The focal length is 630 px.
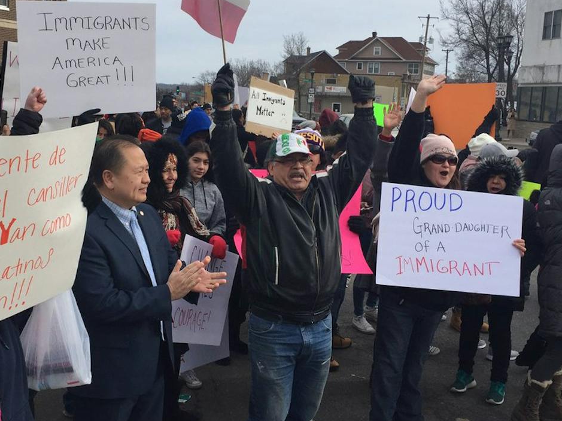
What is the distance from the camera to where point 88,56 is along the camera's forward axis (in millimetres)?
3755

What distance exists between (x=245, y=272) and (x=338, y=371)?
2.22m

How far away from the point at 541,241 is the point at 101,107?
2.90 m

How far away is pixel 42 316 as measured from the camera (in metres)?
2.21

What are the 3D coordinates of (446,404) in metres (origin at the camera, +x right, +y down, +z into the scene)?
(1.16, 1.36, 4.53)

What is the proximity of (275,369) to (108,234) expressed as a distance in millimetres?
1017

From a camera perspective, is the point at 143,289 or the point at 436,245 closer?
the point at 143,289

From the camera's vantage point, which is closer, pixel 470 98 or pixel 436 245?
pixel 436 245

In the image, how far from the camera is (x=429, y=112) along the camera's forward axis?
238 inches

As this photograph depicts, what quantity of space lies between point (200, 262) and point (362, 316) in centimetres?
354

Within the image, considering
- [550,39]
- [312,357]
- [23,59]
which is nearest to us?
[312,357]

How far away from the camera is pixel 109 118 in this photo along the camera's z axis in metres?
7.30

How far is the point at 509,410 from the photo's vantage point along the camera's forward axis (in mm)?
4464

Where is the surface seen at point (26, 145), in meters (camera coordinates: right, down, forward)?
(-0.82, -0.21, 1.96)

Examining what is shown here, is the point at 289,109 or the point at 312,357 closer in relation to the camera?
the point at 312,357

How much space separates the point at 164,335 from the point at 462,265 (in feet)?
6.17

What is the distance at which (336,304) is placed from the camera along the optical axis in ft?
16.5

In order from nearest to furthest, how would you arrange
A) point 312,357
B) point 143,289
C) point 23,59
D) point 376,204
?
point 143,289 < point 312,357 < point 23,59 < point 376,204

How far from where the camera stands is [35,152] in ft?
6.55

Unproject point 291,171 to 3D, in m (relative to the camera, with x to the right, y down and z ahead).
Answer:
(0.05, -0.19, 2.95)

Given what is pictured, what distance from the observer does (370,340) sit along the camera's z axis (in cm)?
569

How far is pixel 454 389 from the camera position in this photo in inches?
185

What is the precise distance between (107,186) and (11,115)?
3.35 meters
